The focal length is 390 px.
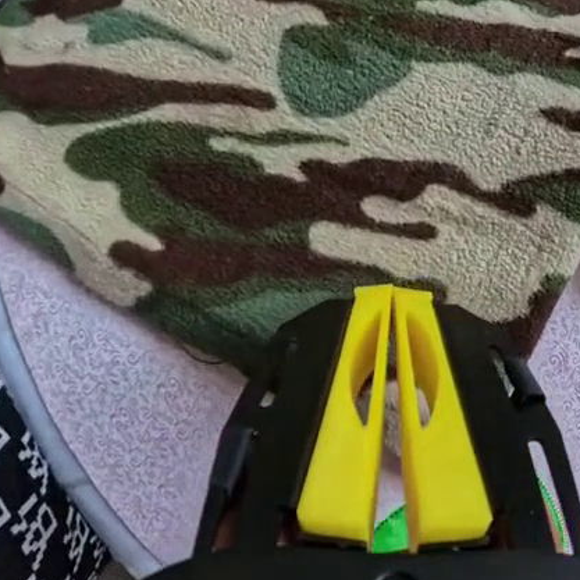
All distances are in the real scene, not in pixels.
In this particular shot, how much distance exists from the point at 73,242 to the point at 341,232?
168 millimetres

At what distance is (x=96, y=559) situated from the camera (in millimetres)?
255

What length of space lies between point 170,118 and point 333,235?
12.5 centimetres

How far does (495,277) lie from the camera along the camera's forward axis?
0.197m

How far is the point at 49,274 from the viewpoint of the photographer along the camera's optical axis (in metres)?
0.252

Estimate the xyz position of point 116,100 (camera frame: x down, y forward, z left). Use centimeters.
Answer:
(-12.0, 23.3, 12.0)

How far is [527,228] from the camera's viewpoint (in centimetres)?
19.1

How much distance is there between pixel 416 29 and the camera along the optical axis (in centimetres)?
19.8

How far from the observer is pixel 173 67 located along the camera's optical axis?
227 millimetres

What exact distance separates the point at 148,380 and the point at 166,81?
0.187 meters

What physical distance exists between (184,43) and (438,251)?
20.8 centimetres

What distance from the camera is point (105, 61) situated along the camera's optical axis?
0.230 metres

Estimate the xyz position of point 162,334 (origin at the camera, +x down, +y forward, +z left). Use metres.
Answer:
(0.027, 0.241, 0.080)

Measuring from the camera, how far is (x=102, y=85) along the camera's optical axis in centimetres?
23.2

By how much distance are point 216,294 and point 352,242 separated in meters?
0.081

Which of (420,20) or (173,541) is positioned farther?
(173,541)

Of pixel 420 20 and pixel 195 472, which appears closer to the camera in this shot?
pixel 420 20

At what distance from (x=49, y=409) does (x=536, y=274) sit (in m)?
0.337

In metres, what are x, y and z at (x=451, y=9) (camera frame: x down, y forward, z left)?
(-0.179, 0.193, -0.091)

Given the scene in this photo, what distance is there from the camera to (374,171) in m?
0.210

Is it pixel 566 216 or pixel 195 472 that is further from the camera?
pixel 195 472
